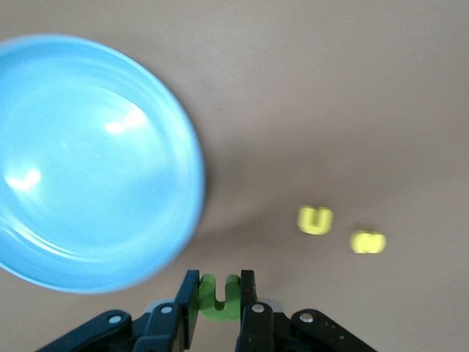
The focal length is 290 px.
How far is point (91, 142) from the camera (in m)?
0.231
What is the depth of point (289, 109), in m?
0.237
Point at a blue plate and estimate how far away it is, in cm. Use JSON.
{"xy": [101, 165], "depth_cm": 23.5}
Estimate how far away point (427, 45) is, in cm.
23.1
